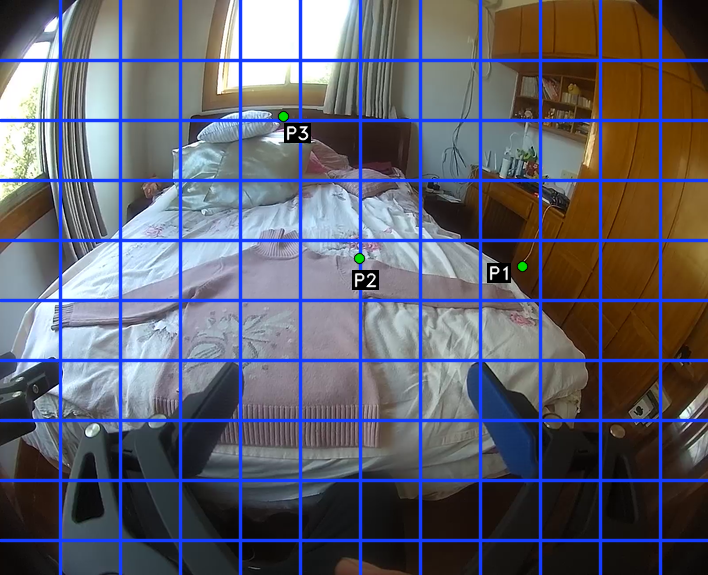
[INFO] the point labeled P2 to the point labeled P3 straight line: 161 cm
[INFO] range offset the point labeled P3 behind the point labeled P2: 90 cm
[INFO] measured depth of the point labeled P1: 181 cm
